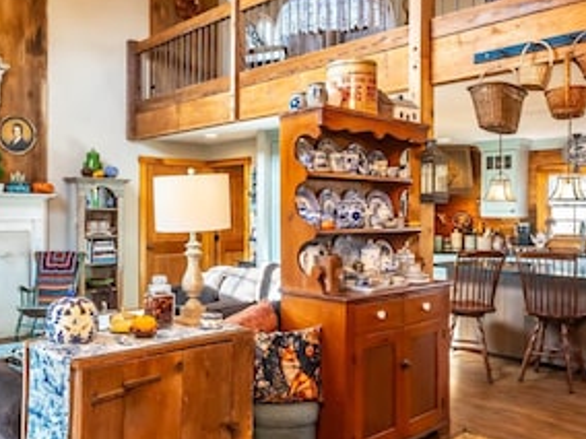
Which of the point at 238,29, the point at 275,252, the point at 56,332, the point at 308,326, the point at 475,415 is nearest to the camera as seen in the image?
the point at 56,332

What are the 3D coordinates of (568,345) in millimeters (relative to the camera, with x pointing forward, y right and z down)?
(4812, 2108, 984)

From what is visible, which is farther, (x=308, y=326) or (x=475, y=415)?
(x=475, y=415)

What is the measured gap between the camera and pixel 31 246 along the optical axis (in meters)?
5.82

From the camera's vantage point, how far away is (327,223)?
3.09 m

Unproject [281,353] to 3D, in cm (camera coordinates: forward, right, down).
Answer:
(277, -7, 64)

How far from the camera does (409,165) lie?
3.77 m

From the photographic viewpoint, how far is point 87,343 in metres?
2.01

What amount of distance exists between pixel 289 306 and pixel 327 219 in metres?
0.50

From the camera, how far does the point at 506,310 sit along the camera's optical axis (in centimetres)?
550

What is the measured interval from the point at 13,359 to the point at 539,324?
3988mm

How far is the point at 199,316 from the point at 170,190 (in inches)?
21.4

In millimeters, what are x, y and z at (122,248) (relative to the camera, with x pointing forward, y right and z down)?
(6646, -2030, 340)

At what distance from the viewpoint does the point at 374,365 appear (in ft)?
10.0

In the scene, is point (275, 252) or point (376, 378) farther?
point (275, 252)

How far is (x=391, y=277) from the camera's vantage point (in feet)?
11.3

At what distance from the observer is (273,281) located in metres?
4.94

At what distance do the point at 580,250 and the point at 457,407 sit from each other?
3.59 m

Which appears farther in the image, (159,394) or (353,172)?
(353,172)

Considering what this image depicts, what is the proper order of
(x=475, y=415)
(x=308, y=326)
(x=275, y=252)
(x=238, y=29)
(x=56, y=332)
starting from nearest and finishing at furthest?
(x=56, y=332) → (x=308, y=326) → (x=475, y=415) → (x=238, y=29) → (x=275, y=252)

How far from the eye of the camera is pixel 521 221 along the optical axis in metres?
7.64

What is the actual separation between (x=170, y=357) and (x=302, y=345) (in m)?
0.93

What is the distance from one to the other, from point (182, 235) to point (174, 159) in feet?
3.18
